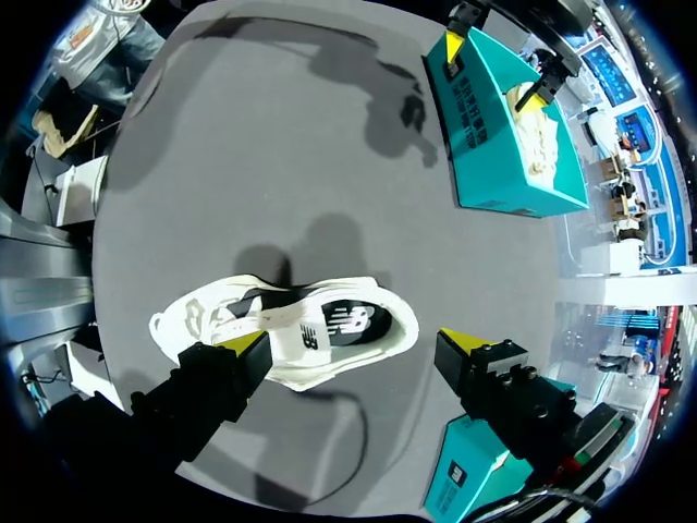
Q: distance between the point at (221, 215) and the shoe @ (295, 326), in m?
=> About 0.176m
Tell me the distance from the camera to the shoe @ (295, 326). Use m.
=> About 0.188m
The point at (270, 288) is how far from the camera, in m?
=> About 0.259m
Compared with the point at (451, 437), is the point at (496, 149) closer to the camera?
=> Yep
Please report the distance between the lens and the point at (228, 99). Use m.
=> About 0.265m
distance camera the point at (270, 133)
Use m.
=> About 0.281m
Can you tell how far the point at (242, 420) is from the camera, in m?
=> About 0.238m
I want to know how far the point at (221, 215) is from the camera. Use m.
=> About 0.258m
